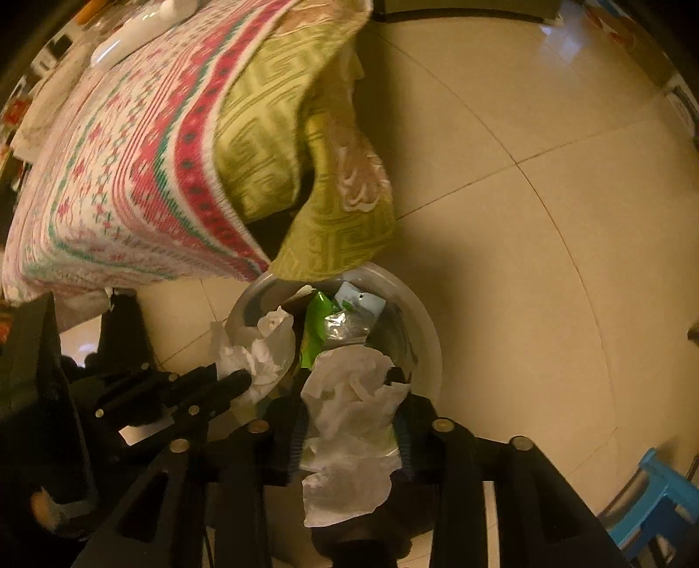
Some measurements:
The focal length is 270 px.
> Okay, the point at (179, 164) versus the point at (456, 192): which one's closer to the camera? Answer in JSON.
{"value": "point at (179, 164)"}
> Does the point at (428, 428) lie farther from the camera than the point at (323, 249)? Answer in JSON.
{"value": false}
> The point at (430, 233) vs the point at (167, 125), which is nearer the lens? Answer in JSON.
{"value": "point at (167, 125)"}
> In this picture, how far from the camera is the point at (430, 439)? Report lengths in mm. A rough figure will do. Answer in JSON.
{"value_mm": 72}
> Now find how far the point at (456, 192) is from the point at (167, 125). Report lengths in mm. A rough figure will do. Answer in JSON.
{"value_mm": 402}
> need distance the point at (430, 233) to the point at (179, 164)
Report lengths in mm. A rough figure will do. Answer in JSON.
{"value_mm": 357}
